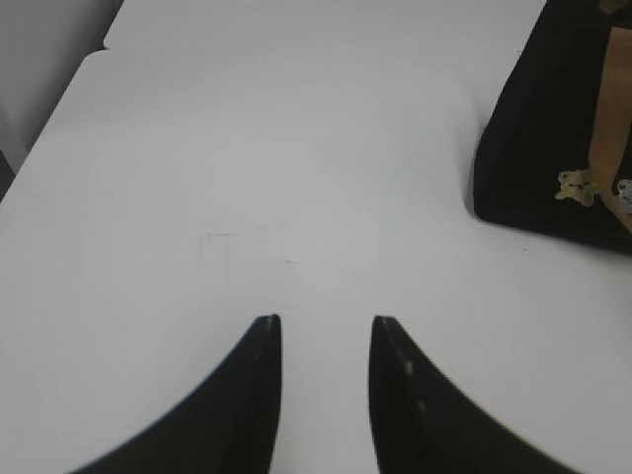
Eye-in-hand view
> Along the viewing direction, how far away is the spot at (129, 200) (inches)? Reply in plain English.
Measured from the camera, the spot at (129, 200) is 16.4 inches away.
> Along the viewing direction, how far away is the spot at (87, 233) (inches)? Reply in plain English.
Measured from the camera, the spot at (87, 233) is 15.4 inches away.
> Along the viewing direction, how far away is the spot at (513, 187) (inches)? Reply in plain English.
Measured from the camera, the spot at (513, 187) is 15.5 inches away.
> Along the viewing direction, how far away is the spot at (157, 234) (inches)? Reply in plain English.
Measured from the camera, the spot at (157, 234) is 15.4 inches away.
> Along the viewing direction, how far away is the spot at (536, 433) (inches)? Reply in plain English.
Measured from the camera, the spot at (536, 433) is 11.7 inches away.
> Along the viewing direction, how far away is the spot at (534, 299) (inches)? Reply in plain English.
Measured from the camera, the spot at (534, 299) is 14.0 inches away.
